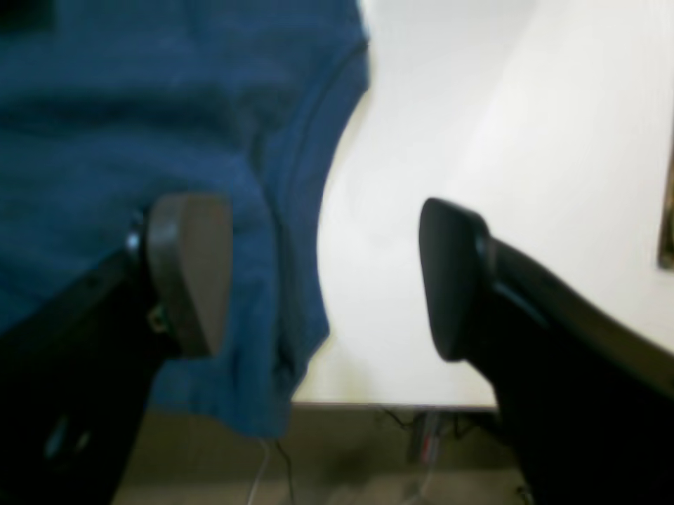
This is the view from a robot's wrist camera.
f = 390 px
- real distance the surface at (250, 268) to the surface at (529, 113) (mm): 220
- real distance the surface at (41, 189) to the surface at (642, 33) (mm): 428
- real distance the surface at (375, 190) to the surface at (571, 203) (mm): 162
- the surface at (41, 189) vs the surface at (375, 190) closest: surface at (41, 189)
